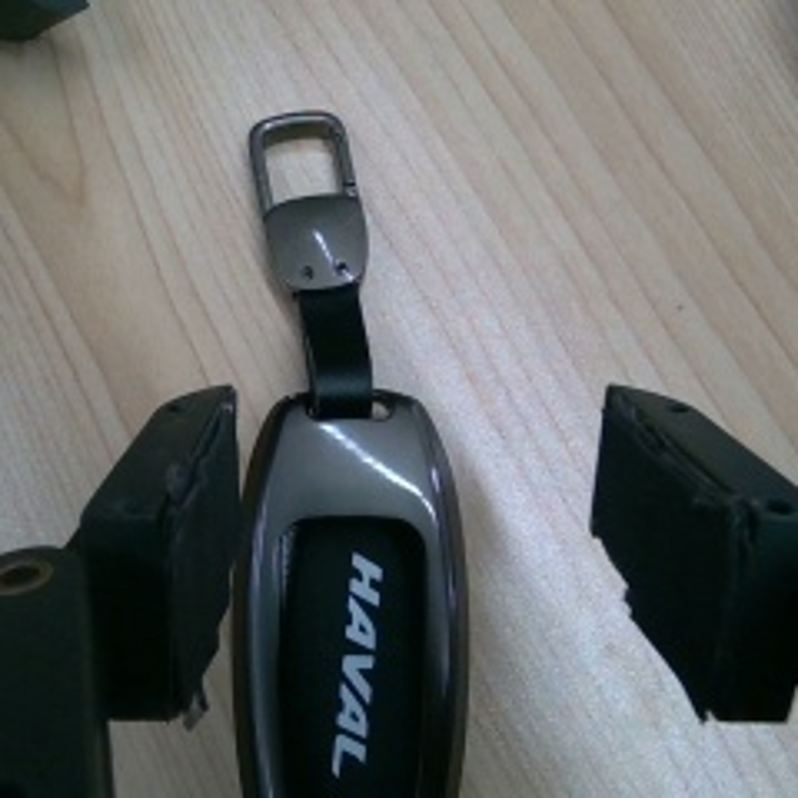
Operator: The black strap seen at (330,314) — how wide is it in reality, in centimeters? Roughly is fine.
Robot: 1 cm
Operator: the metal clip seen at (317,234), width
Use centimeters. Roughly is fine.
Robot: 2 cm
